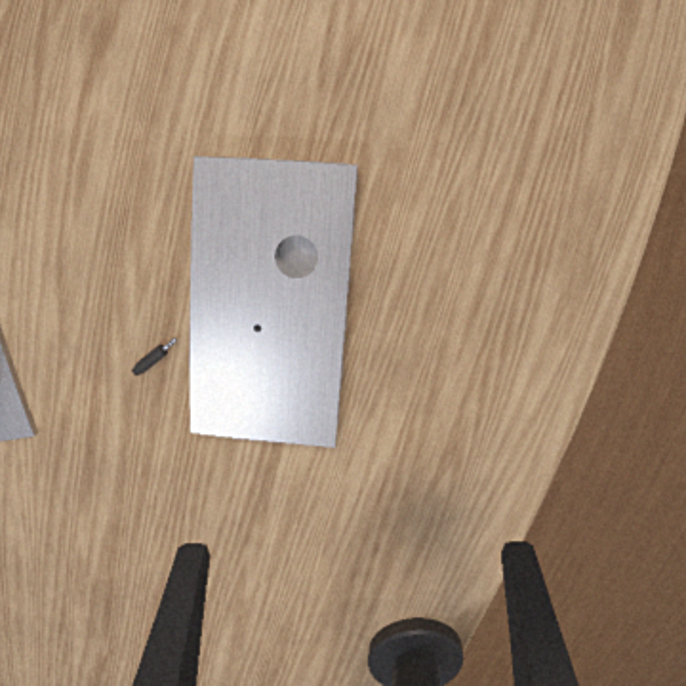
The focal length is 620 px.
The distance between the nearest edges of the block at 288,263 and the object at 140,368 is 1.6 cm.
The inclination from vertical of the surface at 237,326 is 90°.
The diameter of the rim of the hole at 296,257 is 2.9 cm.
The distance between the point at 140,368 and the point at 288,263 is 14.1 cm.
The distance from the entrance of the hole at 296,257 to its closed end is 2.4 cm.
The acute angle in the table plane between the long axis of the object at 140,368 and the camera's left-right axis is 37°.
